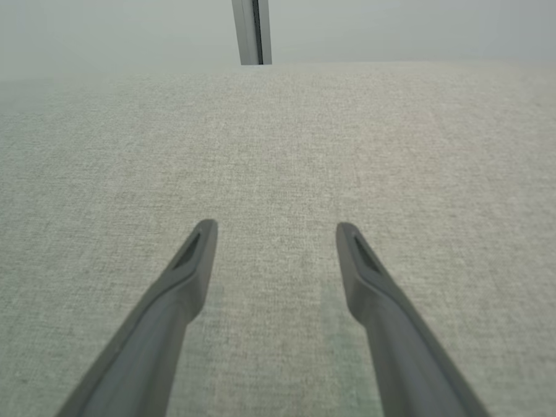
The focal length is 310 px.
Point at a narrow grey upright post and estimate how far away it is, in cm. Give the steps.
Position in the image: (252, 27)
Endpoints: (236, 30), (269, 28)
Apparent size = √((269 - 236)² + (30 - 28)²) = 33 px
Physical size ≈ 6.3 cm
Distance = focal length × physical size / apparent size = 310 × 6.3 / 33 = 59.2 cm
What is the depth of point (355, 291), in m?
0.084
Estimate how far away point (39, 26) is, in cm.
58.4
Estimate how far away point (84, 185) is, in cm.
17.8
